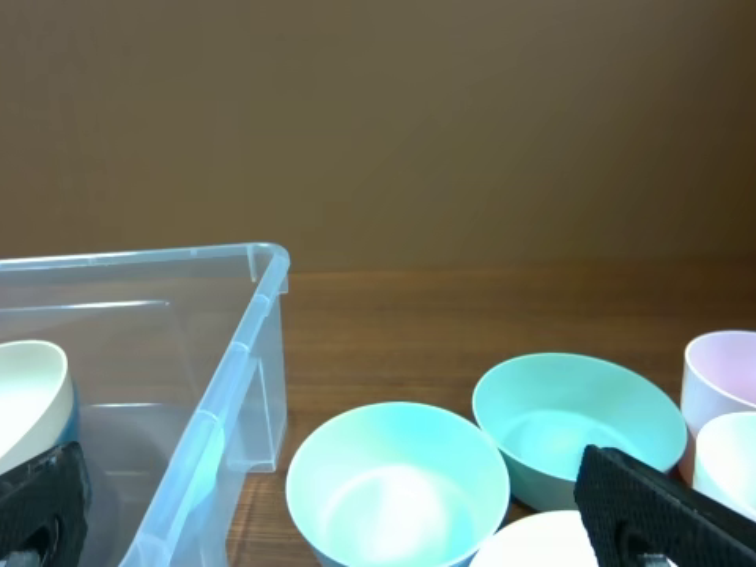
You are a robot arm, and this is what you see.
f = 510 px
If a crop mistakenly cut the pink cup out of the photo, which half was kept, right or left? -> left
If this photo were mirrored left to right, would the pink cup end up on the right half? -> no
